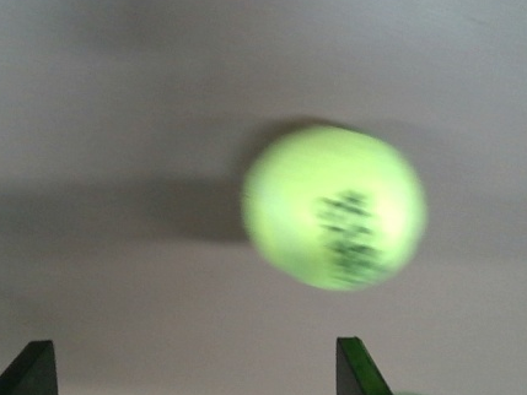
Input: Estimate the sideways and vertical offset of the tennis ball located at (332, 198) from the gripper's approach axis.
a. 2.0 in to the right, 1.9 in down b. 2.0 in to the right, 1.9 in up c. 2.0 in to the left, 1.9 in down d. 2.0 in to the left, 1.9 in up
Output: b. 2.0 in to the right, 1.9 in up
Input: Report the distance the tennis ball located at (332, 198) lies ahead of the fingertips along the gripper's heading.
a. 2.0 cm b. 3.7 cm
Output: a. 2.0 cm
